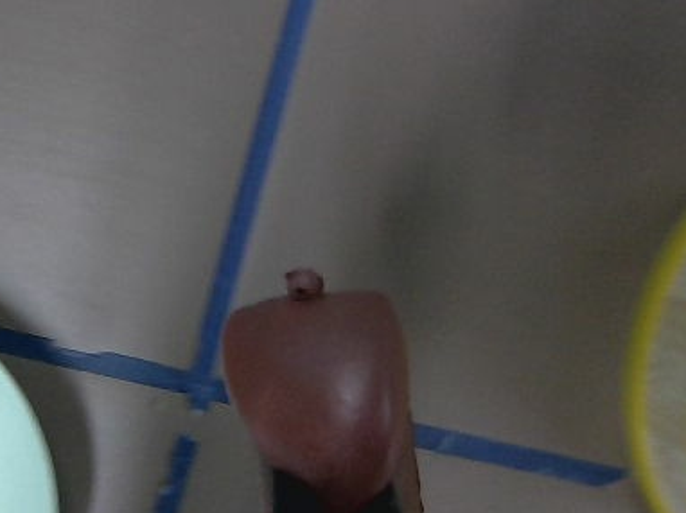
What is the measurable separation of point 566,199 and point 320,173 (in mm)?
103

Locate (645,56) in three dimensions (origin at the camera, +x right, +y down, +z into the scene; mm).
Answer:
(124, -83, 353)

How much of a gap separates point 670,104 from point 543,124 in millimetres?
54

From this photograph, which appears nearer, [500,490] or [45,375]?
[45,375]

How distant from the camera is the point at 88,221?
0.332 metres

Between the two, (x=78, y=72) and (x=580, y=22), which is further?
(x=580, y=22)

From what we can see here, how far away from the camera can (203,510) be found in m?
0.350

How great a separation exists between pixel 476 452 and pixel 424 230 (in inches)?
3.83

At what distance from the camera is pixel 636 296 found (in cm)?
36.4

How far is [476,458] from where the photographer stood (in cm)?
36.3

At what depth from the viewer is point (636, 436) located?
1.189 ft

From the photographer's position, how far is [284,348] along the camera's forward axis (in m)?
0.157

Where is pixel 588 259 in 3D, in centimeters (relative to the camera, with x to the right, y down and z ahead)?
(10.2, 0.1, 35.9)

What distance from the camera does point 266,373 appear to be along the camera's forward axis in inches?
6.15

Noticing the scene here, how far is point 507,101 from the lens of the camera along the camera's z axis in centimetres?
34.7

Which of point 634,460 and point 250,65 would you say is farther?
point 634,460

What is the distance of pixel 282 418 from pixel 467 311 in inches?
8.39

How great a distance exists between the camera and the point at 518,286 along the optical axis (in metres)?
0.357

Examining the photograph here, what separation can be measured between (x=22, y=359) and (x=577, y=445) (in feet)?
0.773

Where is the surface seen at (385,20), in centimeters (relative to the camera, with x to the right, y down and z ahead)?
(1.7, -9.6, 33.7)

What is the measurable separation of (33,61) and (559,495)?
0.285 meters
